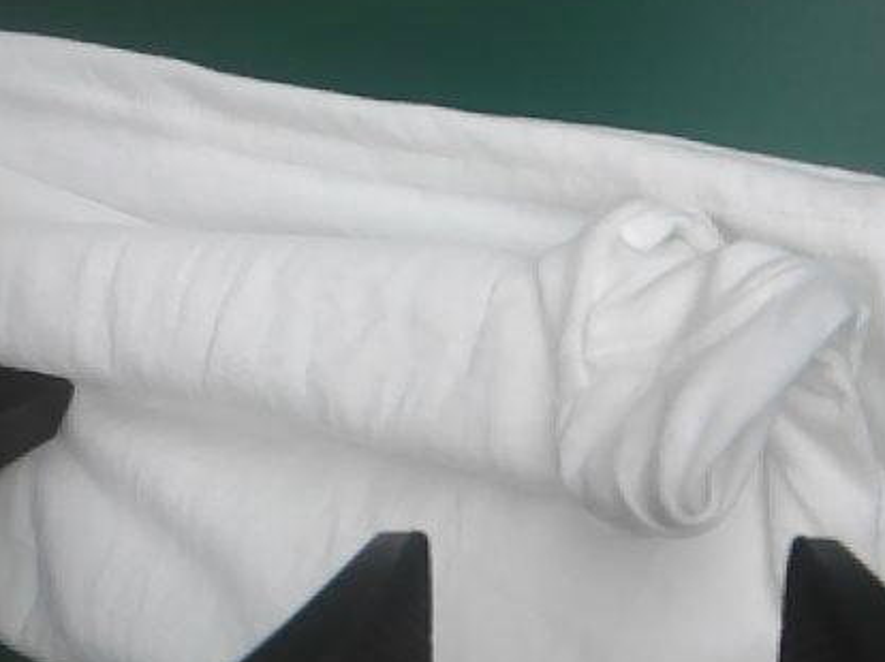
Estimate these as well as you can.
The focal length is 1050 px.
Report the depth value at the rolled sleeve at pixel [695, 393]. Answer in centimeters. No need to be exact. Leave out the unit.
17
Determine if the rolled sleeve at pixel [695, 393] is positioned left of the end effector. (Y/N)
N
